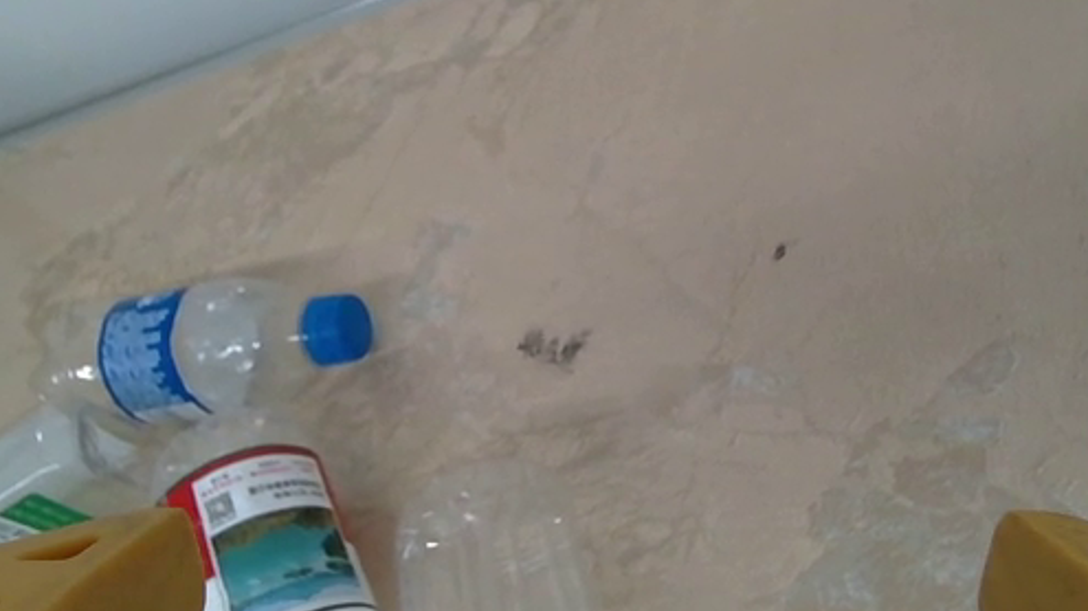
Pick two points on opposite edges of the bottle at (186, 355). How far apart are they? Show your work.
True size ≈ 15.6 cm
Edge pixels: (33, 382), (371, 323)
Size in the image = sqrt((371 - 33)^2 + (382 - 323)^2) = 343 px
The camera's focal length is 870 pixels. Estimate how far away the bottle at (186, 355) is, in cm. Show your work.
Depth = focal length * true size / size in the image = 870 * 15.6 / 343 = 39.6 cm
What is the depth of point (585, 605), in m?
0.29
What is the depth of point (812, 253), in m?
0.34
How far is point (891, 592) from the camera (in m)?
0.26
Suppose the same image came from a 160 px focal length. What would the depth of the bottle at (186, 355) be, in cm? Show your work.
Depth = focal length * true size / size in the image = 160 * 15.6 / 343 = 7.3 cm
